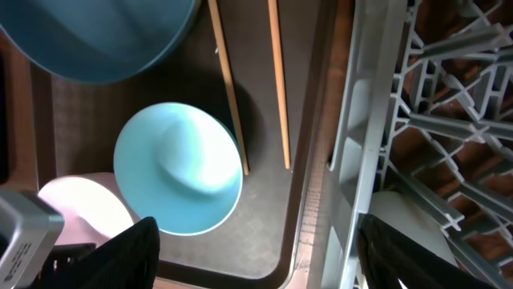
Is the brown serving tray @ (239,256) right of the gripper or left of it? left
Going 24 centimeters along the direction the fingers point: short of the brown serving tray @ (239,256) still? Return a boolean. false
